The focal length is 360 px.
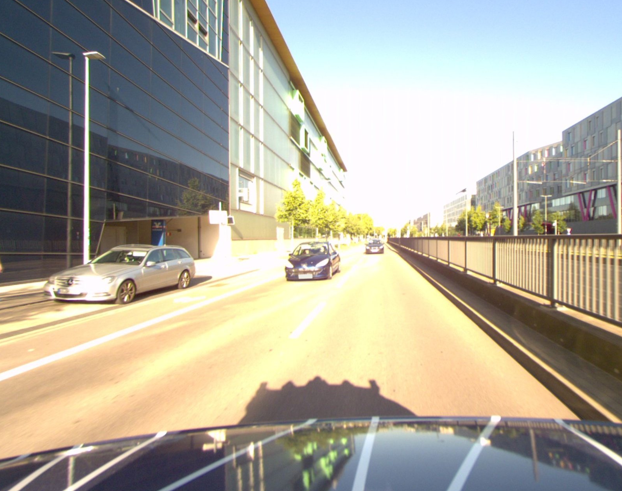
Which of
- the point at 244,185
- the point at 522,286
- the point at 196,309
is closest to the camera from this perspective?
the point at 522,286

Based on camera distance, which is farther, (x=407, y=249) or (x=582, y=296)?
(x=407, y=249)

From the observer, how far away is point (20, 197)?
44.3ft

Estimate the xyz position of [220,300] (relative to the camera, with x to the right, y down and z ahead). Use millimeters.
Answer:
(-2447, 1576, 10974)

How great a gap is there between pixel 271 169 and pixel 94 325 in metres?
31.9

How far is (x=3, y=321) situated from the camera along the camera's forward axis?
29.9 feet

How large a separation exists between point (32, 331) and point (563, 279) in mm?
9613

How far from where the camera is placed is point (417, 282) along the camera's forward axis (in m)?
12.3

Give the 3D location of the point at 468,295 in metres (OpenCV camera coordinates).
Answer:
(3.93, 1.23, 8.19)

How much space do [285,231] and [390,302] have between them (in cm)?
3610

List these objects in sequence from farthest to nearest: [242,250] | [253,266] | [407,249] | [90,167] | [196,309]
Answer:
1. [242,250]
2. [407,249]
3. [253,266]
4. [90,167]
5. [196,309]

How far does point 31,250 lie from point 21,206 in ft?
4.74

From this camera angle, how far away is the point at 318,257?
14.0 metres

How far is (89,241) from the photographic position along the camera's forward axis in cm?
1582

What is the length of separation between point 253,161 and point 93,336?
1108 inches

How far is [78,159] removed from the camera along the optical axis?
15.6m

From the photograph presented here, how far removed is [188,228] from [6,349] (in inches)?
910

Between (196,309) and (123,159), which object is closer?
(196,309)

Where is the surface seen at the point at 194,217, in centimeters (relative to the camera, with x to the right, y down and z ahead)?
(-693, -178, 2422)

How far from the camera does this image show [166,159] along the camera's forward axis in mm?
21267

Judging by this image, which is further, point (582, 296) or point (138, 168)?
point (138, 168)

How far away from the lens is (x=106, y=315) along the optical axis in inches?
374

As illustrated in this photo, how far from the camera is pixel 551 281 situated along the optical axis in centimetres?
433
